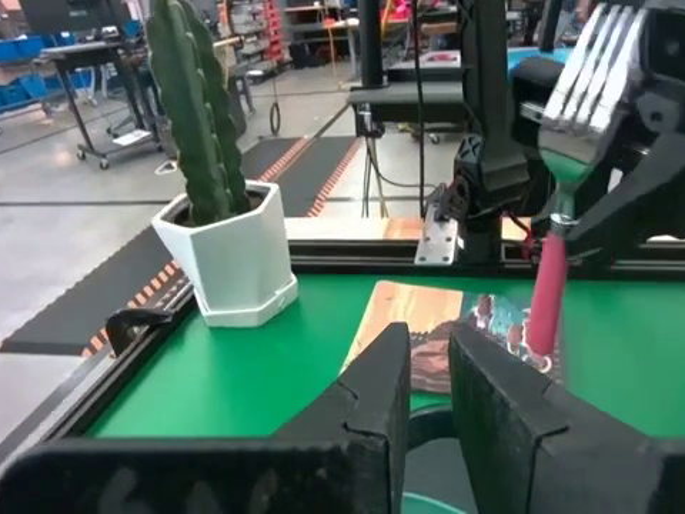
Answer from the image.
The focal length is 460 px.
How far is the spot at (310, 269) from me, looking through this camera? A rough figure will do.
26 inches.
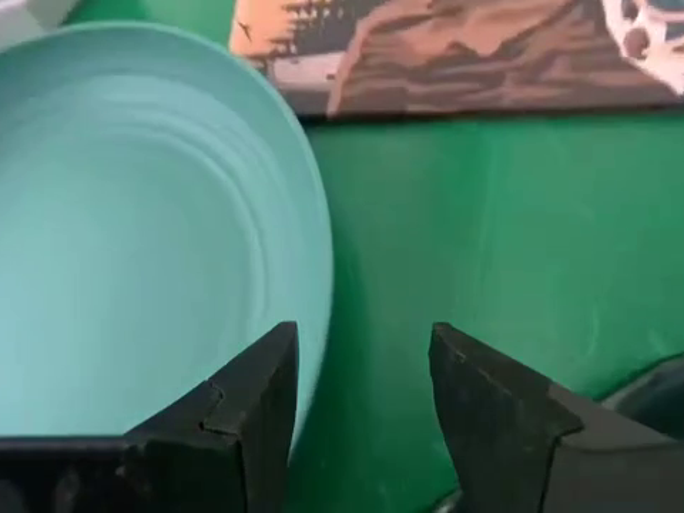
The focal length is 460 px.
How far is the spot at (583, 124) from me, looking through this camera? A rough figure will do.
7 inches.
